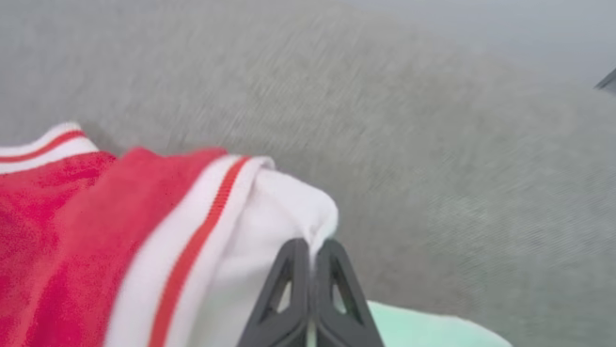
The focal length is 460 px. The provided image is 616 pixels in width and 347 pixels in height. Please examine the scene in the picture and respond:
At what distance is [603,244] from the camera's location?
0.527 feet

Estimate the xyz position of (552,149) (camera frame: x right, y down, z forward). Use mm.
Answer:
(94, -9, 179)

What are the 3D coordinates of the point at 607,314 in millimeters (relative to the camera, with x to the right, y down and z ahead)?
(100, 47, 149)

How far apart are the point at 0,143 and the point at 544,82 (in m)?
0.219

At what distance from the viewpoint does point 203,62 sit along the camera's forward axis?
0.643ft

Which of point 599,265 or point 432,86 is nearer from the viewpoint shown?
point 599,265

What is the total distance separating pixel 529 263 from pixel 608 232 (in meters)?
0.033

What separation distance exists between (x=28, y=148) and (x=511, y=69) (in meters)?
0.195

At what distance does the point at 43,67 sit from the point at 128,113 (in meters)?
0.045

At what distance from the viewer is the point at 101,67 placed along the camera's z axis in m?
0.194

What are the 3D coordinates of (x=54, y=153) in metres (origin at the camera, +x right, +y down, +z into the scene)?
(-0.094, -0.007, 0.171)

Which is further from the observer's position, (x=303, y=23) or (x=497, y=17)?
(x=497, y=17)

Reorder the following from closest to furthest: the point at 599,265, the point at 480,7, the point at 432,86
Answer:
the point at 599,265 → the point at 432,86 → the point at 480,7

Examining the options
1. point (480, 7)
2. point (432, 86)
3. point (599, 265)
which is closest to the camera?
point (599, 265)

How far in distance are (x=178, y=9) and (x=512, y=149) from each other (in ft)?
0.504

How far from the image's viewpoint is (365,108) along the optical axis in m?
0.187

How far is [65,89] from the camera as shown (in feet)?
0.618

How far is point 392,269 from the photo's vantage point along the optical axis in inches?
6.12

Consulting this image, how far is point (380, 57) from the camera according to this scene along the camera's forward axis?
0.199 metres

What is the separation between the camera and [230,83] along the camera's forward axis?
191 millimetres

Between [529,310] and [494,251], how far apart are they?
0.022m

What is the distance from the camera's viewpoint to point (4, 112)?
18.3 cm
